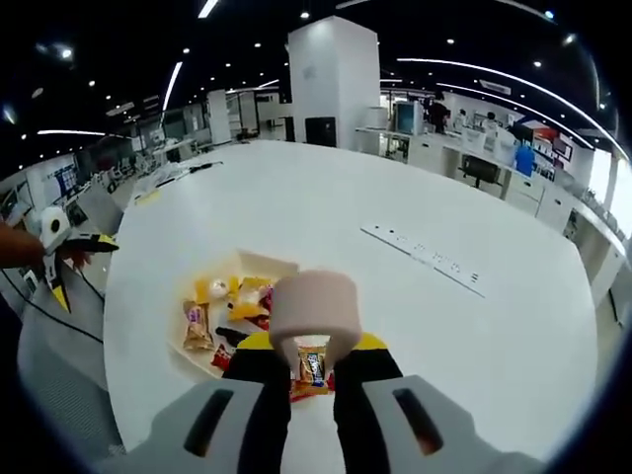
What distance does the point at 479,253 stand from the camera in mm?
347

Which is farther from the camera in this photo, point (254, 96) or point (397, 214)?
point (254, 96)

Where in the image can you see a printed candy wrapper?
[312, 366]

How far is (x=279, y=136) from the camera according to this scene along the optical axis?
574.3cm

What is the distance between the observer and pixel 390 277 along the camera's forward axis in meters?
0.32

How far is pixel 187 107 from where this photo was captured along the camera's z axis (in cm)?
469.3

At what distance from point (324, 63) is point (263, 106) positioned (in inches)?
159.82

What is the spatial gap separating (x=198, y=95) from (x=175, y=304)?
23.942 feet

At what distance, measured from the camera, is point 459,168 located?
2355 millimetres

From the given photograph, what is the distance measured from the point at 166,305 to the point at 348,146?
9.905 ft

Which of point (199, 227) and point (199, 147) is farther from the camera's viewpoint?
point (199, 147)

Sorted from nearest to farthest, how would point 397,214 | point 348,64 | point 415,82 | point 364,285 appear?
point 364,285, point 397,214, point 348,64, point 415,82

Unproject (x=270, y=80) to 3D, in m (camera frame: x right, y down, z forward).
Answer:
(-1.393, -5.115, 5.187)

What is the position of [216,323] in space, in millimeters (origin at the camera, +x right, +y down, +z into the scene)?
(-128, 111, 241)

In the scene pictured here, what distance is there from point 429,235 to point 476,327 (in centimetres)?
23.8

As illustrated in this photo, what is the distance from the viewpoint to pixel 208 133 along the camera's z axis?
544.6cm

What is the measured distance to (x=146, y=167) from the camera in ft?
14.19

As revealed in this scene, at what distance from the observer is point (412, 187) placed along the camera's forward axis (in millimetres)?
640
